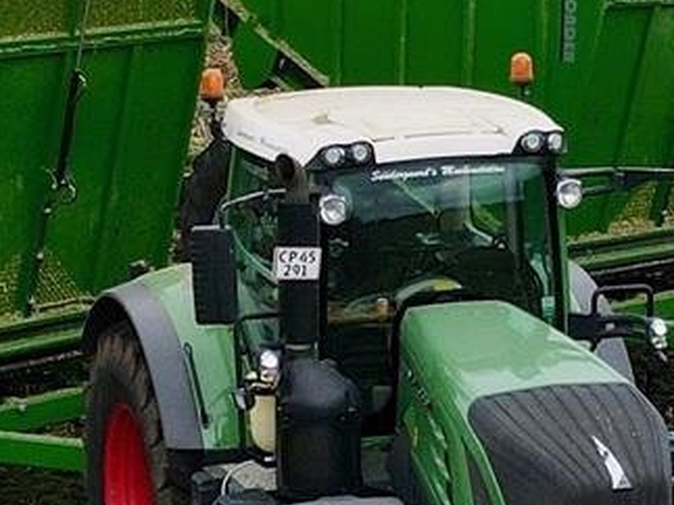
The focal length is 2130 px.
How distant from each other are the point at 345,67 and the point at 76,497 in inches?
124

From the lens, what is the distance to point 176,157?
9.23 metres

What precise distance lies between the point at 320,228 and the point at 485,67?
4.04 metres

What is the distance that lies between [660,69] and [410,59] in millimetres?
1369

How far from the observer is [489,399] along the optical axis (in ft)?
20.3

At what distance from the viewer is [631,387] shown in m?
6.41

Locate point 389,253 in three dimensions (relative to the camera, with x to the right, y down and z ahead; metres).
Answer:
(0.17, 0.00, 6.90)

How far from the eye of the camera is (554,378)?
6.30m

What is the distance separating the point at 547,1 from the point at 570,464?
4549mm

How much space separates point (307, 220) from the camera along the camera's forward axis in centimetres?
650

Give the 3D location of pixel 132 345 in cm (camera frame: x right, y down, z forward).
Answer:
(-73, 33, 764)

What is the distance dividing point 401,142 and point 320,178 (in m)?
0.29

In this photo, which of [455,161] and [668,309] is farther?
[668,309]

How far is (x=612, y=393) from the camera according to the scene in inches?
247

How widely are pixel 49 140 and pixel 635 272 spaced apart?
328cm

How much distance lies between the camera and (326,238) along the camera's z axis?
6798 millimetres

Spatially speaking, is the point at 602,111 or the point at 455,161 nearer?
the point at 455,161

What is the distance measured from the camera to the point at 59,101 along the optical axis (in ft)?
28.4

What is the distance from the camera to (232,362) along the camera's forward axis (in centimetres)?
739

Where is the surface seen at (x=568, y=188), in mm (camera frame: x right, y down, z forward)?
(741, -203, 6796)
